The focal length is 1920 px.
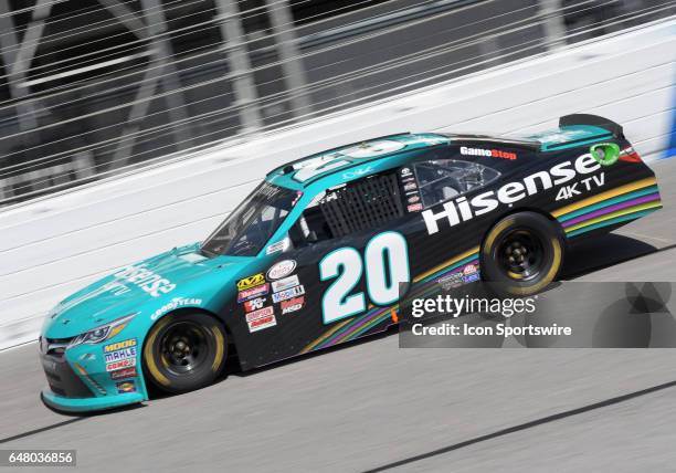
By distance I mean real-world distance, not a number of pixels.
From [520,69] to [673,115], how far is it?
1.79 m

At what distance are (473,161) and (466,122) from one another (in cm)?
621

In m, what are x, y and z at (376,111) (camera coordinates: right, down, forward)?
(0.41, -1.34, 20.52)

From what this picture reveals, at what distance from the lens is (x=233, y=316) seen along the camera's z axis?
13.3 meters

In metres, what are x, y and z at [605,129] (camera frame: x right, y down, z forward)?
(2.12, -0.84, 15.23)

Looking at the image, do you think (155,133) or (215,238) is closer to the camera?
(215,238)

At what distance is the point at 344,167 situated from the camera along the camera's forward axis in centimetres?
1415

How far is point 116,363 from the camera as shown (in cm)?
1293

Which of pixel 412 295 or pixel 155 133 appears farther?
pixel 155 133

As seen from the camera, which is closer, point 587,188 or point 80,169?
point 587,188

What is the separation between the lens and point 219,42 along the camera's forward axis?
19.7m

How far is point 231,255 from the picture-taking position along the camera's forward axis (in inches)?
551

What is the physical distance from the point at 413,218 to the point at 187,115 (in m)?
6.37

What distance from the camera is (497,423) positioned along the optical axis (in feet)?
34.7

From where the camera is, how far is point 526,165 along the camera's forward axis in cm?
1445

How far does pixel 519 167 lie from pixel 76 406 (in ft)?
12.4

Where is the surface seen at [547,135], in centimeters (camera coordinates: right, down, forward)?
(169, -82, 1556)

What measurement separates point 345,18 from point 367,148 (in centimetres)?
593

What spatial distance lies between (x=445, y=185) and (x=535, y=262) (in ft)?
3.11

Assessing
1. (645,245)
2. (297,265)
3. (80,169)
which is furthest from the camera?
(80,169)

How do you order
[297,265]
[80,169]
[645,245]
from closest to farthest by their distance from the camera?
[297,265] → [645,245] → [80,169]

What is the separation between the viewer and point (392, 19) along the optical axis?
20.8m

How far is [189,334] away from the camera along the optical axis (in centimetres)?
1340
